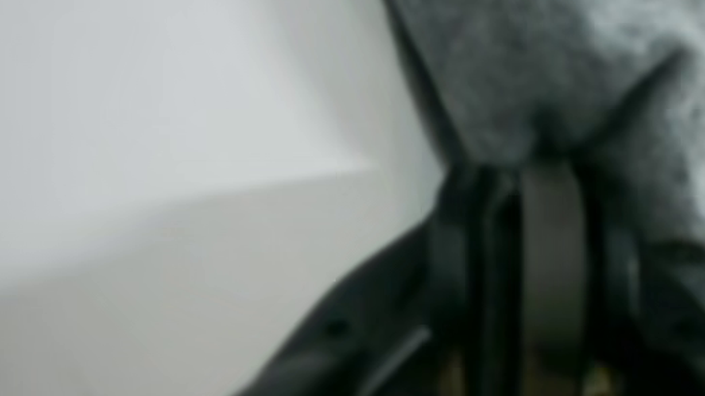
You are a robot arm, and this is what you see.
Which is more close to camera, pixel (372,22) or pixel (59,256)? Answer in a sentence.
Pixel (372,22) is in front.
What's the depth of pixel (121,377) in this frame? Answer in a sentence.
Pixel (121,377) sits about 15.0 centimetres away.
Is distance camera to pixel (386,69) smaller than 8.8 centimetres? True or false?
false
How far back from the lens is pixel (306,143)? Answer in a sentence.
That's 12.4 centimetres.
